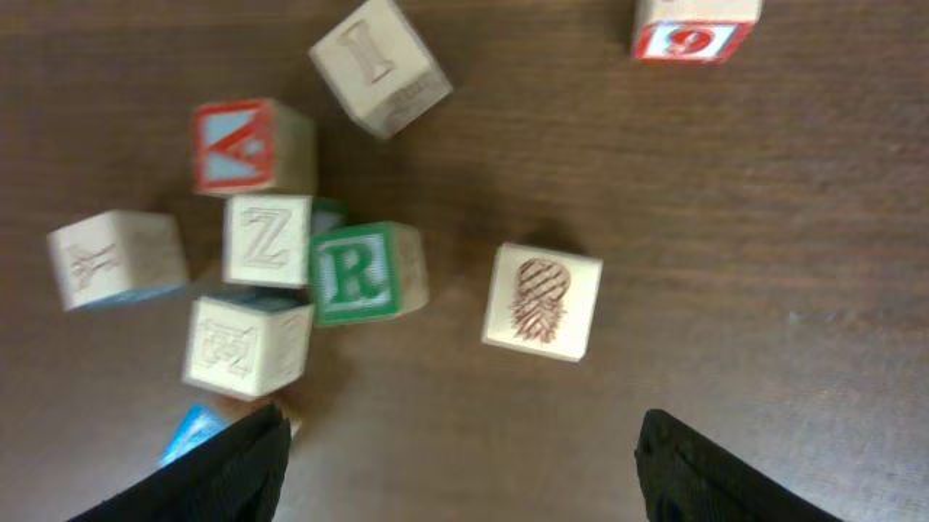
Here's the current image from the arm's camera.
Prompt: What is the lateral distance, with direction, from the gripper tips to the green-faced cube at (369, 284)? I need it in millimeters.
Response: left 30 millimeters

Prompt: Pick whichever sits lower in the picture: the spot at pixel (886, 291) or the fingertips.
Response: the fingertips

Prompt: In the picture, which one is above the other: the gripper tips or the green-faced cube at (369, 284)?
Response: the green-faced cube at (369, 284)

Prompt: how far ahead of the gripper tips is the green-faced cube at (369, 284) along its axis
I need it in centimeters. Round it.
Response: 6 centimeters

